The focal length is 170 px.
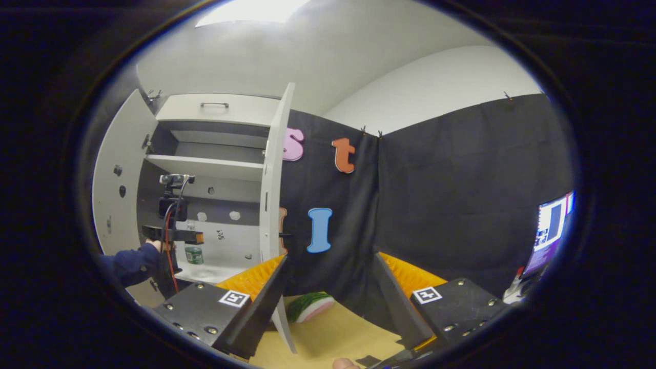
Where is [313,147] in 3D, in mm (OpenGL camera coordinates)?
(-93, 273, -939)

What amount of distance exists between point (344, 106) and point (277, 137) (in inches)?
84.41

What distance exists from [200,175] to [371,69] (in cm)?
211.7

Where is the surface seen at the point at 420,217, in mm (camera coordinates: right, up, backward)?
(504, -185, -801)

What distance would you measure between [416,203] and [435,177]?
0.205m

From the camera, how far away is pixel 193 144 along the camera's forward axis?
1.806 feet

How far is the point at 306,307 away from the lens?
56.9cm

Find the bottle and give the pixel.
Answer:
(193, 250)

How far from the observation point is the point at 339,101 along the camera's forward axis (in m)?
2.201

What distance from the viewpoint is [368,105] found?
159.2 cm

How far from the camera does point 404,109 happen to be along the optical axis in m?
1.175

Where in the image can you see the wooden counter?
(333, 338)

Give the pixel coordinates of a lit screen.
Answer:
[550,230]

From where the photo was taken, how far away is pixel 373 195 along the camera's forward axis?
1060 mm

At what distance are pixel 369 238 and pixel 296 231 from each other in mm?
474

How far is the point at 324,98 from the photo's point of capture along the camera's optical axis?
6.932 ft

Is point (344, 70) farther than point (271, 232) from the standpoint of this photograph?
Yes

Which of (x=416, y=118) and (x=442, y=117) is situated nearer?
(x=442, y=117)

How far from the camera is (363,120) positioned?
1.600 metres

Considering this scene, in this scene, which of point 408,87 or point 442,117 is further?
point 408,87
